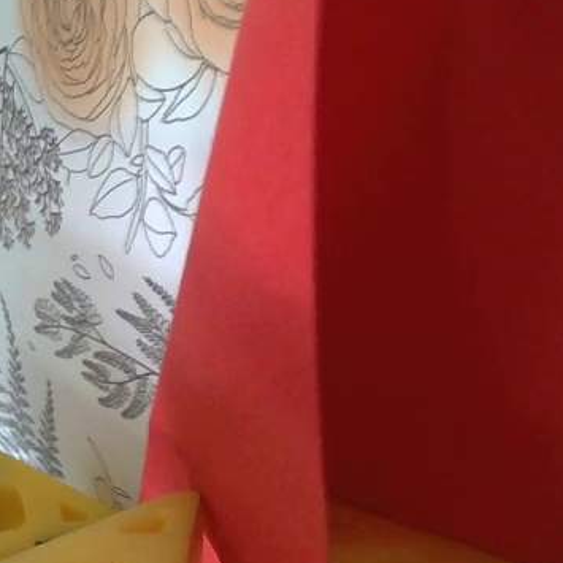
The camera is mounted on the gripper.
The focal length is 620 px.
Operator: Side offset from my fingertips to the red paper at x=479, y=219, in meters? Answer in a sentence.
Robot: For the fingers to line up with the red paper at x=479, y=219, the hand should shift 0.023 m right.
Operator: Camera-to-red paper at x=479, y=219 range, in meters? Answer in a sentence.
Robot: The camera's distance to the red paper at x=479, y=219 comes out to 0.061 m.
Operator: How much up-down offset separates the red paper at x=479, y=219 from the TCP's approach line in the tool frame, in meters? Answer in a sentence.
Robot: The vertical component of the red paper at x=479, y=219's offset from the gripper axis, in the wrist image, is 0.052 m up.
